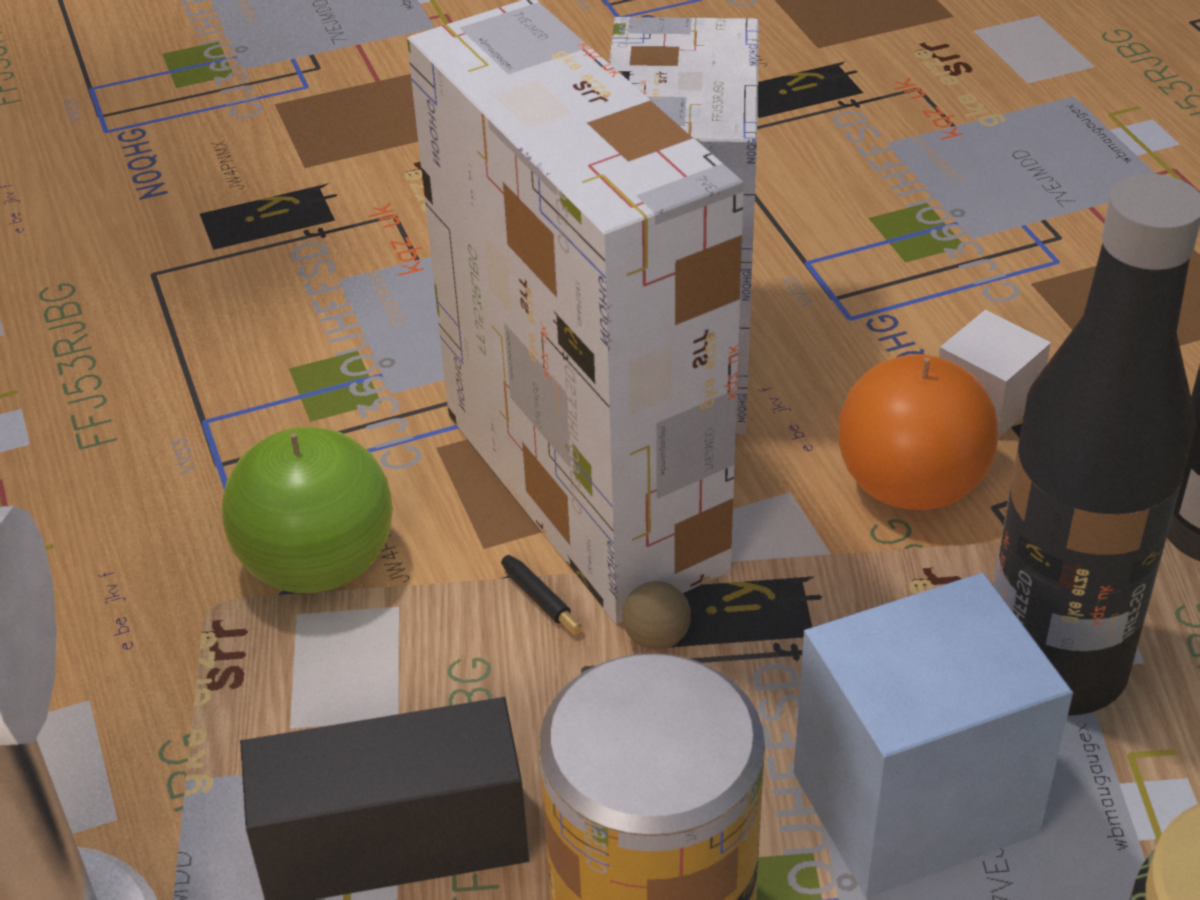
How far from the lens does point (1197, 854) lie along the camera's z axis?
53.1 cm

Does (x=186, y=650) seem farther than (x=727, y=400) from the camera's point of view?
Yes

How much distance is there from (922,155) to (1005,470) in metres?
0.25

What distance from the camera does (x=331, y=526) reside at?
0.76m

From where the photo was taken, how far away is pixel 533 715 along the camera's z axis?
75.0 centimetres

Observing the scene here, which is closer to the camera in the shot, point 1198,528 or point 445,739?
point 445,739

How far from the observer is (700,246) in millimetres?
672

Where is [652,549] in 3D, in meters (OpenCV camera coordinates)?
(0.022, 0.041, 0.765)

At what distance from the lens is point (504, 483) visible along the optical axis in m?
0.84

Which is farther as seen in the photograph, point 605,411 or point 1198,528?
point 1198,528

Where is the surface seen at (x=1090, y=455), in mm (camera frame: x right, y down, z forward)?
(172, 2, 649)

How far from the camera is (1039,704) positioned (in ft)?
2.10

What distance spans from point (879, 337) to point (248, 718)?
365 mm

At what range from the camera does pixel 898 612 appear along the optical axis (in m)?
0.67

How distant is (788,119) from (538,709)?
1.464 feet

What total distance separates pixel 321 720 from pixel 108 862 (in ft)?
0.38

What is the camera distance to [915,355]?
816 mm

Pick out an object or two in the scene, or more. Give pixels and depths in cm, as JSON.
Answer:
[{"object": "box", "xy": [583, 296], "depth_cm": 68.0}, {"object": "plug", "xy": [540, 593], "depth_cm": 78.7}]
